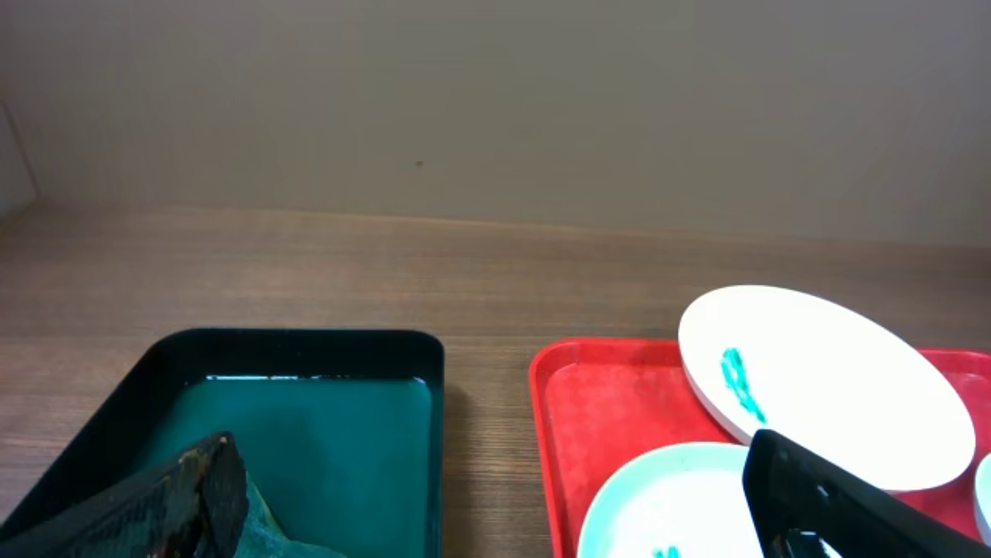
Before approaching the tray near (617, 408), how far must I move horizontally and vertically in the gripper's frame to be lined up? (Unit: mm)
Right 84 mm, then down 159 mm.
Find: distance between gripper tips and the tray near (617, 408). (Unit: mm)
270 mm.
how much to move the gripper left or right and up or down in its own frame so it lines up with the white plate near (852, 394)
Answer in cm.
Right 26.2 cm, then down 16.4 cm.
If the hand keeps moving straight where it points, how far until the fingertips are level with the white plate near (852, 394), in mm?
222 mm.
